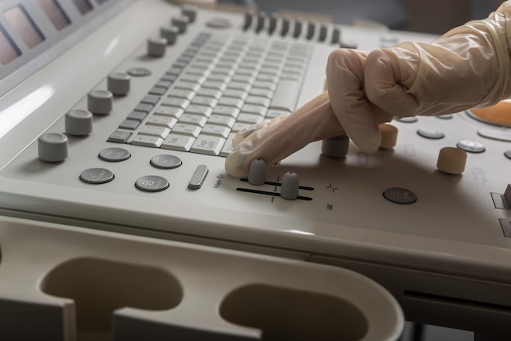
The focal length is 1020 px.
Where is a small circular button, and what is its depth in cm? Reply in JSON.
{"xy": [400, 195], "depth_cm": 53.2}
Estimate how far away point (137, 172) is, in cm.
53.6
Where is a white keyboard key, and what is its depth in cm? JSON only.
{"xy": [208, 145], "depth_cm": 57.1}
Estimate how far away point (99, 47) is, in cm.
71.2
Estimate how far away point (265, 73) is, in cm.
70.5
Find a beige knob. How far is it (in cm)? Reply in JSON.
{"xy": [451, 160], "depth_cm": 56.0}
